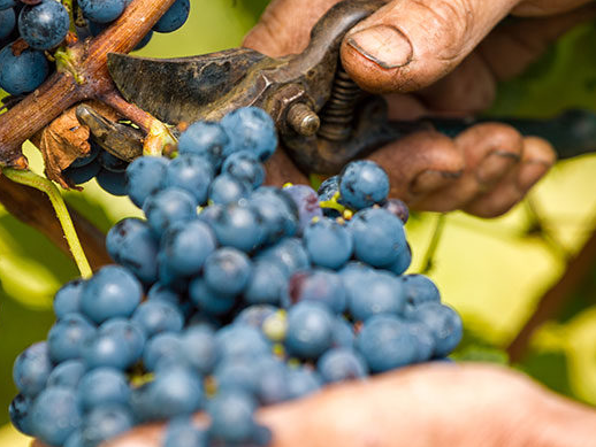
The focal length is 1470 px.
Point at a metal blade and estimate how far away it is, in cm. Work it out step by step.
Position in the image: (183, 81)
Edge pixels: (117, 86), (274, 61)
Apparent size = √((274 − 117)² + (86 − 61)²) = 159 px
Real size ≈ 5.0 cm
Distance = focal length × real size / apparent size = 1470 × 5.0 / 159 = 46.2 cm
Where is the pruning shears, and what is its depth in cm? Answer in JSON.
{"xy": [305, 99], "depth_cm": 48.2}
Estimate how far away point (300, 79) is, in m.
0.479
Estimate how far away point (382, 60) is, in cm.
47.2
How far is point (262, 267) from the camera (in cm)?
36.7
